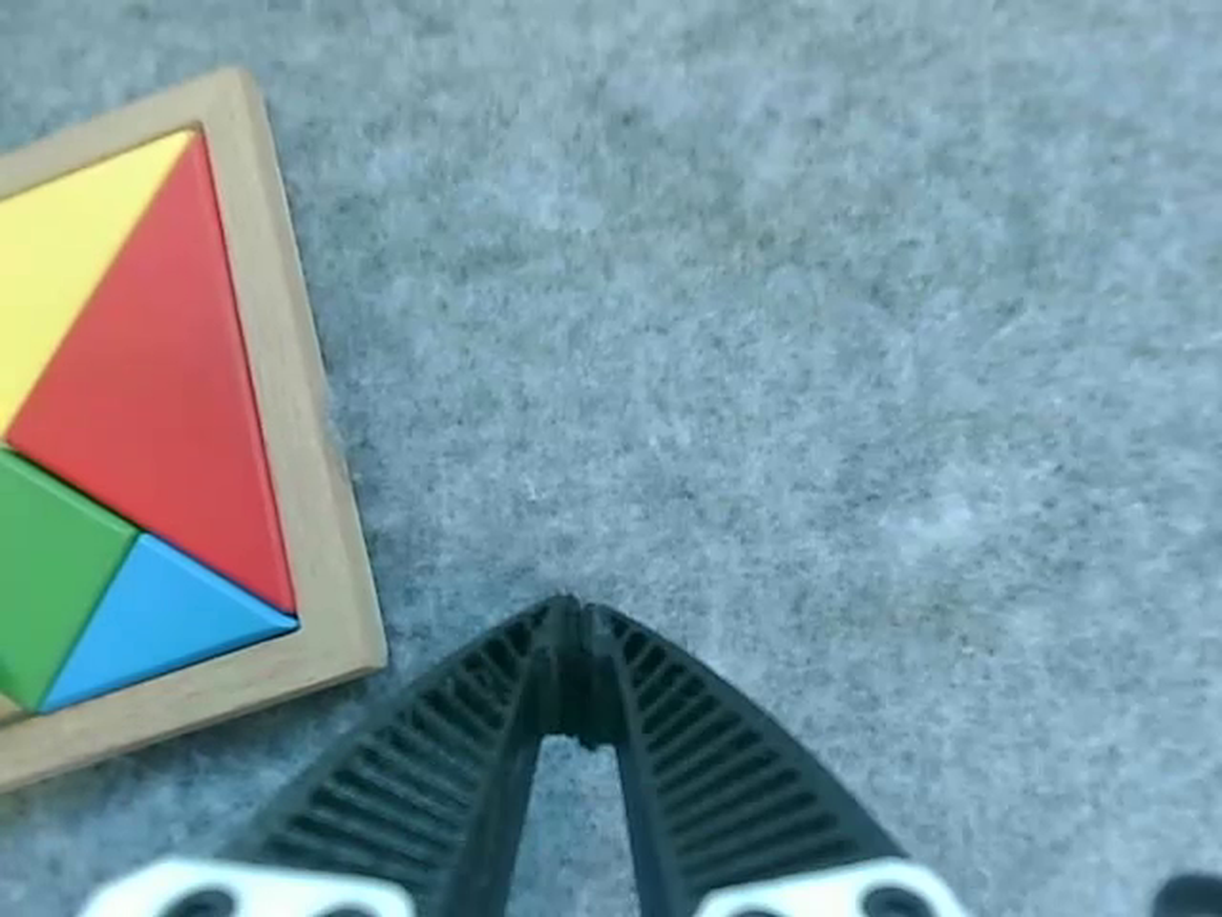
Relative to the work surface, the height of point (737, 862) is 2.2 inches.
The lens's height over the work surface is 5.7 inches.
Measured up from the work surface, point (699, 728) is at 1.7 inches.
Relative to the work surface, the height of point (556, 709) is 1.1 inches.
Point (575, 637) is 0.9 inches above the work surface.
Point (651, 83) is 0.0 inches above the work surface.
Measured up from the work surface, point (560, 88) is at 0.0 inches.
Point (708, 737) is 1.6 inches above the work surface.
